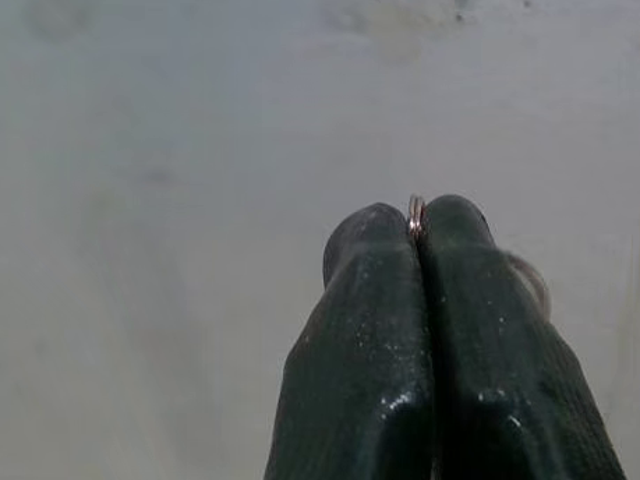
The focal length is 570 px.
From where the picture was taken, the spot at pixel <325, 166> is about 520 mm away.
The straight-line distance between the spot at pixel <311, 13> and the spot at pixel <610, 229> is 324 mm.
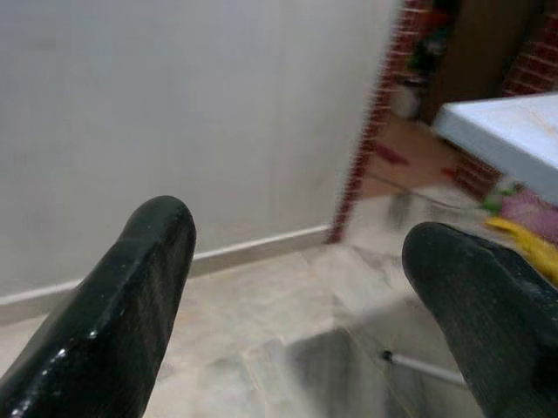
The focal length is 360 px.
From where the picture was taken, the spot at pixel <255, 247> is about 1114 mm away.
The straight-line distance between the spot at pixel <261, 162> and the spot at pixel <214, 277> is 393 mm.
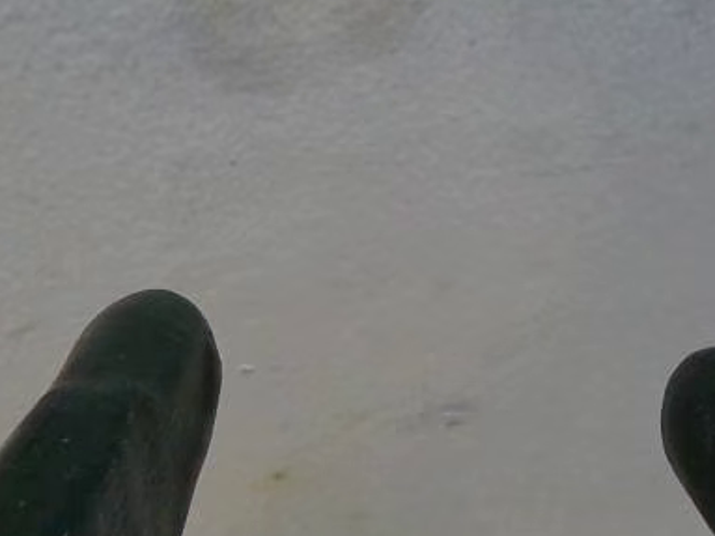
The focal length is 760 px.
From where the picture was taken, the spot at pixel <695, 236> is about 265 mm away.
The straight-line distance between the spot at pixel <12, 107> and the spot at pixel <456, 60> is 124 mm.
